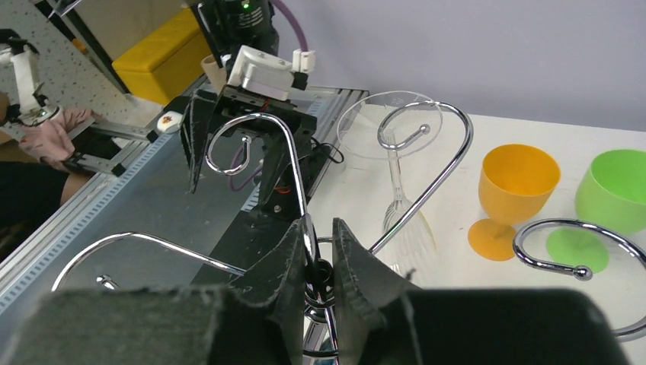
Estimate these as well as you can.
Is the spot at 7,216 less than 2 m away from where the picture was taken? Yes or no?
Yes
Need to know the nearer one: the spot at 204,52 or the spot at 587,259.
spot at 587,259
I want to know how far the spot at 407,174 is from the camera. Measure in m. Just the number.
0.63
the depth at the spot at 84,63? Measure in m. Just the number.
2.24
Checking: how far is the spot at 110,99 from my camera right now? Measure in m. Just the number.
2.43
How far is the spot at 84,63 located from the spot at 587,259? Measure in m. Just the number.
2.85
